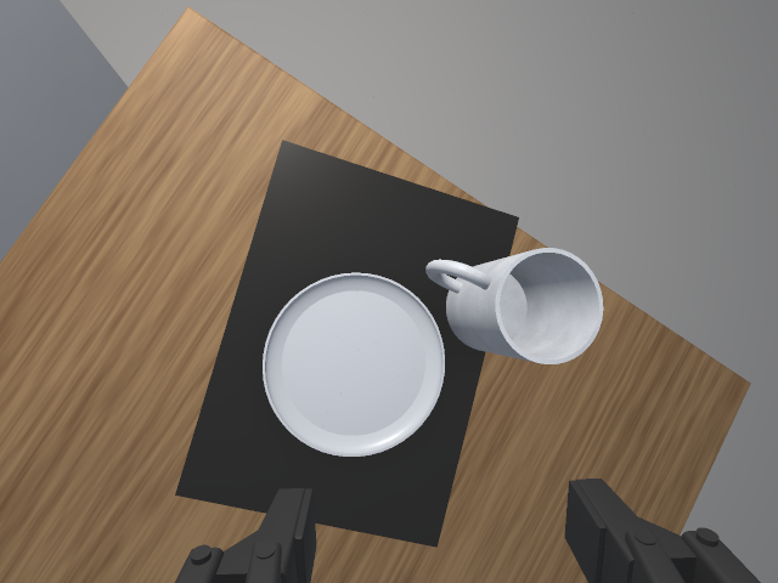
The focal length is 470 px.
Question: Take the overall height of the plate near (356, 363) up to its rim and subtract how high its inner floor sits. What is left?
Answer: 1 cm

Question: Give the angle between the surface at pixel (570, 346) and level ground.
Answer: 89 degrees

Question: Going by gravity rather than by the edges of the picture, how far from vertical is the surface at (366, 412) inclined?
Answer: 90 degrees

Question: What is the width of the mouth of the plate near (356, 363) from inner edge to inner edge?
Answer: 14 cm

